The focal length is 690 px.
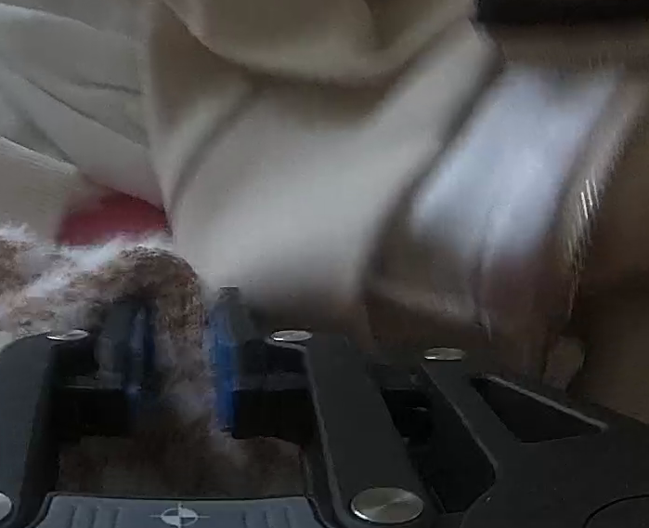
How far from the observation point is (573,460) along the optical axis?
7.5 cm

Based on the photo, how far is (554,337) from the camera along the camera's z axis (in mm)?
151

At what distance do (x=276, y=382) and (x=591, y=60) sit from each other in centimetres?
8.9

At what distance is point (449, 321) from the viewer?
0.149m

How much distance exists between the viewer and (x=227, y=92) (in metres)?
0.191

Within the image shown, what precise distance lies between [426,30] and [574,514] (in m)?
0.120

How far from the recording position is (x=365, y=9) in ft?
0.562

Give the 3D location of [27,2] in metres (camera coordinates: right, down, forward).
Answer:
(-0.101, -0.089, 0.210)

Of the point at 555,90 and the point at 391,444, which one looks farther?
the point at 555,90

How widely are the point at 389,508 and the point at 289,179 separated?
0.109m

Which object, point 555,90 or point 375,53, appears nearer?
point 555,90

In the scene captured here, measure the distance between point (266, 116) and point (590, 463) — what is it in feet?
0.435

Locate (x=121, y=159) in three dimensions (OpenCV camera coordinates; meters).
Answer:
(-0.061, -0.031, 0.200)

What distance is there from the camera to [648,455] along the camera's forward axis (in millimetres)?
75

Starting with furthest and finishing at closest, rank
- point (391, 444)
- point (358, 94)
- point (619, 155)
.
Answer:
point (358, 94) > point (619, 155) > point (391, 444)

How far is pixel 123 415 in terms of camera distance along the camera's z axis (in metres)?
0.094

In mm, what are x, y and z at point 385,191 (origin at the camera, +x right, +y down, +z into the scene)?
(13, -15, 147)

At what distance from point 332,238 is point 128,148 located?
0.083 m

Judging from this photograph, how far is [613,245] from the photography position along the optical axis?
0.461ft

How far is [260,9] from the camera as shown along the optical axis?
6.99 inches

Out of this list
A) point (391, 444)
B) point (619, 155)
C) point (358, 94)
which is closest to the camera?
point (391, 444)

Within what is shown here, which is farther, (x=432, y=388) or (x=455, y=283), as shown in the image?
(x=455, y=283)
